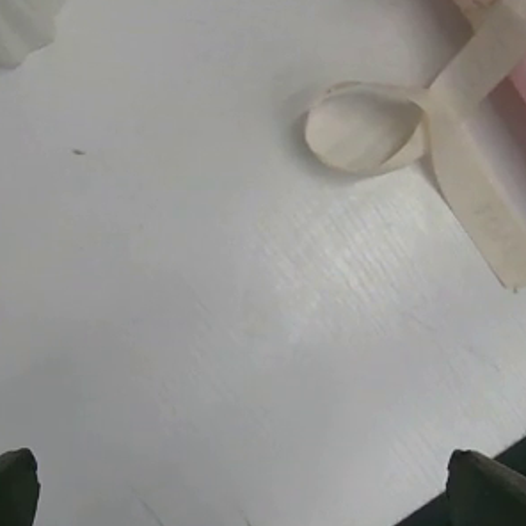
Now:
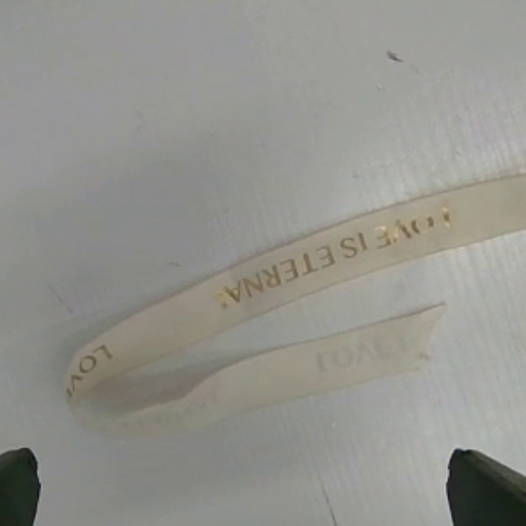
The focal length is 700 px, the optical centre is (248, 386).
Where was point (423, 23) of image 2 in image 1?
[90, 121]
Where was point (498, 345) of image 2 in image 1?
[237, 341]
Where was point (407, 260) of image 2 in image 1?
[143, 298]
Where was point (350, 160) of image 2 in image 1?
[72, 237]
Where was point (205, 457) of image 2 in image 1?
[40, 509]
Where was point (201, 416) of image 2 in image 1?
hidden
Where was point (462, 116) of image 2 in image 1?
[144, 178]
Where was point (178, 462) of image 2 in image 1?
hidden
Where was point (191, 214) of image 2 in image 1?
out of view
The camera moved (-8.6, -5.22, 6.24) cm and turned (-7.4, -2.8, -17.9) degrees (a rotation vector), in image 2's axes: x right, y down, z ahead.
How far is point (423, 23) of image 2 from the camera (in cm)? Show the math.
Match in image 1: (90, 121)
Lens distortion: small
Without the rotation = (90, 121) rotated by (7.4, 2.8, 17.9) degrees = (224, -18)
Shift in x = 224 - 423 = -199 px
Pixels from centre = 224 - 248 = -24 px
Depth = (focal length * move right - pixels from centre * move ahead) / shift = (700 * (-8.6) - (-24) * 6.24) / (-199) = (-6020 - (-149.76)) / (-199) = -5870.24 / (-199) = 29.5 cm
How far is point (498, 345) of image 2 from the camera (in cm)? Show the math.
Match in image 1: (237, 341)
Lens distortion: small
Without the rotation = (237, 341) rotated by (7.4, 2.8, 17.9) degrees = (300, 254)
Shift in x = 300 - 498 = -198 px
Pixels from centre = 300 - 248 = 52 px
Depth = (focal length * move right - pixels from centre * move ahead) / shift = (700 * (-8.6) - 52 * 6.24) / (-198) = (-6020 - 324.48) / (-198) = -6344.48 / (-198) = 32.0 cm
